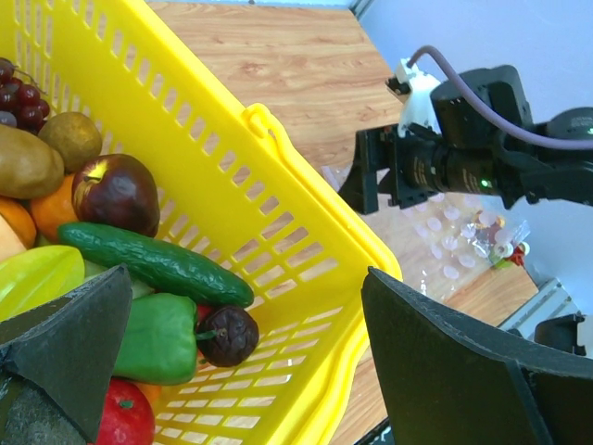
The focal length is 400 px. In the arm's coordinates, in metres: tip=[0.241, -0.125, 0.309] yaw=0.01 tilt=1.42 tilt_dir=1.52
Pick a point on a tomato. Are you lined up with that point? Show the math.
Tomato: at (129, 417)
Spot straight below the gripper: (162, 354)
Error right in the picture ≈ -0.014 m
Error up in the picture ≈ -0.039 m
Picture right, in the arm's axes = (cos(yaw), sin(yaw)) = (cos(0.01), sin(0.01)) = (1.000, 0.010)
Picture up, in the arm's axes = (-sin(yaw), cos(yaw)) = (-0.010, 1.000)
Move = error right × picture right + error up × picture up = -0.014 × (1.000, 0.010) + (-0.039) × (-0.010, 1.000) = (-0.014, -0.039) m
Goal = tip + move = (0.241, -0.125) + (-0.014, -0.039) = (0.227, -0.164) m
Length of the move = √((-0.014)² + (-0.039)²) = 0.041 m
Lined up (within 0.02 m)? 0.041 ≥ 0.02, so no
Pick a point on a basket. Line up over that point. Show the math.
Basket: at (252, 209)
Spot straight below the gripper: (162, 354)
Error right in the picture ≈ 0.049 m
Error up in the picture ≈ 0.107 m
Picture right, in the arm's axes = (cos(yaw), sin(yaw)) = (cos(0.01), sin(0.01)) = (1.000, 0.010)
Picture up, in the arm's axes = (-sin(yaw), cos(yaw)) = (-0.010, 1.000)
Move = error right × picture right + error up × picture up = 0.049 × (1.000, 0.010) + 0.107 × (-0.010, 1.000) = (0.048, 0.107) m
Goal = tip + move = (0.241, -0.125) + (0.048, 0.107) = (0.289, -0.018) m
Length of the move = √(0.048² + 0.107²) = 0.117 m
Lined up before the move (within 0.02 m)? 0.117 ≥ 0.02, so no
